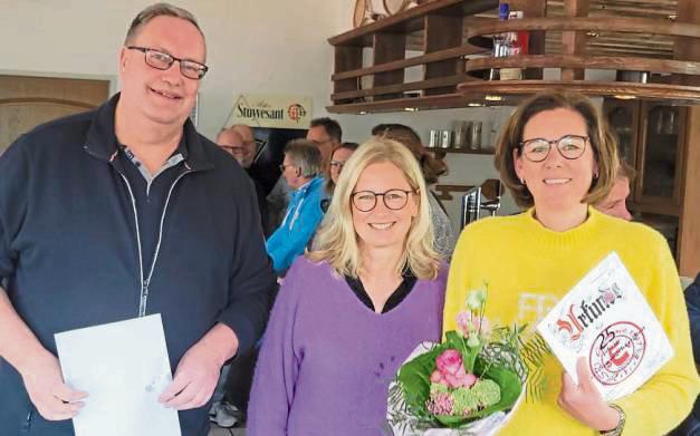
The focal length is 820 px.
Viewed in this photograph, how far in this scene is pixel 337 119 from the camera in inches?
242

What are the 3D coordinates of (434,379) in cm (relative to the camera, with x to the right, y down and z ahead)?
(14, 27, 135)

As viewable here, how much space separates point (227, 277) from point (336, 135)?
11.0ft

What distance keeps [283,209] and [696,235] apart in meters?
2.98

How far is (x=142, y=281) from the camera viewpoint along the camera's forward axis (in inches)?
67.6

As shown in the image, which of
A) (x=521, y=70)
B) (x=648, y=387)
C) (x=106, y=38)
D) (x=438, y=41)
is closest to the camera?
(x=648, y=387)

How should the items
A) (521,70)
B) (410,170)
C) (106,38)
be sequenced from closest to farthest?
1. (410,170)
2. (521,70)
3. (106,38)

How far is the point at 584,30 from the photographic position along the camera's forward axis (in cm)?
330

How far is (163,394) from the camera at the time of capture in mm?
1657

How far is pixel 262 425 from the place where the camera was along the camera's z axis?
1.82 metres

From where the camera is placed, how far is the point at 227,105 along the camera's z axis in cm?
584

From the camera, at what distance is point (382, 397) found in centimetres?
176

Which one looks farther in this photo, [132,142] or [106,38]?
[106,38]

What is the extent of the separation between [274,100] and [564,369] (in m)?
4.71

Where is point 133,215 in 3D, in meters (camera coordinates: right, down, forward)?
(-0.46, 0.00, 1.73)

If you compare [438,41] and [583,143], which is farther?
[438,41]

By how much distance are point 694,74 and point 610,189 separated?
183cm

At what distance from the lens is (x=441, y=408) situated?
4.33 ft

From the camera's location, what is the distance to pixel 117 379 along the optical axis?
1.63 metres

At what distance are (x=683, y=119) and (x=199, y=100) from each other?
347 cm

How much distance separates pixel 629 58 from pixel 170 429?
7.74ft

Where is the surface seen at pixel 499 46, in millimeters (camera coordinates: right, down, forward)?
(637, -732, 3500)
